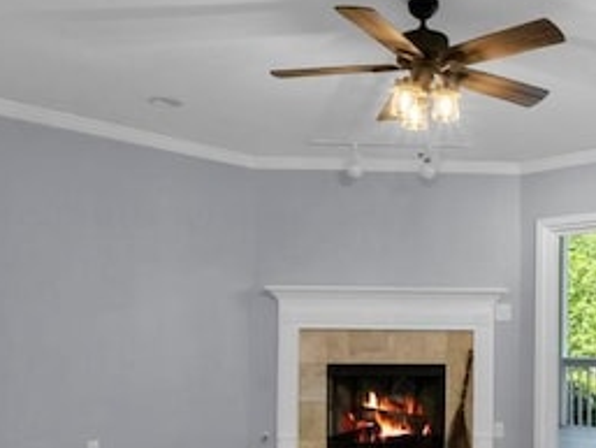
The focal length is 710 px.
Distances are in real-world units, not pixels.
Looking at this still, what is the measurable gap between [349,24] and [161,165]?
8.91 ft

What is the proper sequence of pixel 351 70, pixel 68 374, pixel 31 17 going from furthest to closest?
pixel 68 374
pixel 31 17
pixel 351 70

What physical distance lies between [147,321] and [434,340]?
2321 mm

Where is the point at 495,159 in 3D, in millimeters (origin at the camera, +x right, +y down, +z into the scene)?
(1674, -538, 5960)

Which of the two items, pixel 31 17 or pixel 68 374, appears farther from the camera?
pixel 68 374

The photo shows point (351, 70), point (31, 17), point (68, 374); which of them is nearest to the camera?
point (351, 70)

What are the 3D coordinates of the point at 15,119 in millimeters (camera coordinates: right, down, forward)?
(-1824, -641, 5387)

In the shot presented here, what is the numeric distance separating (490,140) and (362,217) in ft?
4.35

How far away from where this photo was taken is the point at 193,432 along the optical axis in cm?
583

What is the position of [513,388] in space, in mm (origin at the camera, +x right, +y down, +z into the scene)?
(1857, 1413, 5810)

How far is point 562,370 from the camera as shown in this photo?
5.91m

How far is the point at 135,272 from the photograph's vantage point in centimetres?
575

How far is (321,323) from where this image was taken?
6.06 meters

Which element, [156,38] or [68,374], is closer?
[156,38]

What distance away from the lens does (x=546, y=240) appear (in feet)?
19.2

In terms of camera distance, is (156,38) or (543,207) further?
(543,207)

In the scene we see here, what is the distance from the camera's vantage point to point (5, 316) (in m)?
5.18

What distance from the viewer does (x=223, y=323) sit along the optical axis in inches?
241

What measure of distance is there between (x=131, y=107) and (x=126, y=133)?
0.52 metres

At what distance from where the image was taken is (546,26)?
264cm

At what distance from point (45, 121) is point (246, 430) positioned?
2.79 m

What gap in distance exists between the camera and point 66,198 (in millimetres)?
5522

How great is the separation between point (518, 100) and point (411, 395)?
337 centimetres
